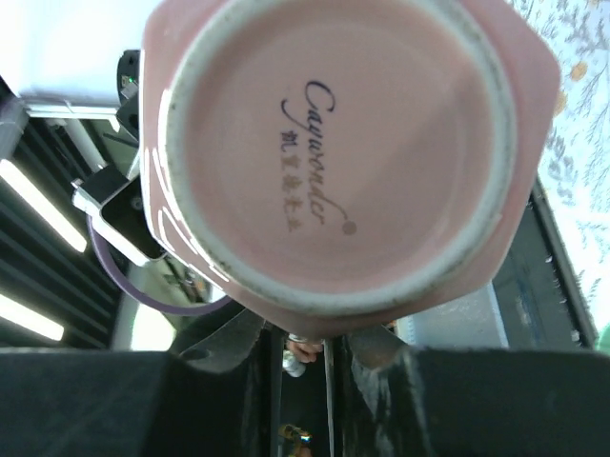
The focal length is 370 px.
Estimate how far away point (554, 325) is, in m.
0.419
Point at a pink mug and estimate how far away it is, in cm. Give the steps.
Location: (341, 149)
Opposite edges: (141, 168), (536, 168)
Span in pixels = 536 - 141 = 395 px
Actual span ≈ 8.5 cm
Depth = focal length * actual span / span in pixels = 370 * 8.5 / 395 = 8.0 cm
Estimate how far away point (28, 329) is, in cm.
282.6
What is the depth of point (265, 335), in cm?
8.3
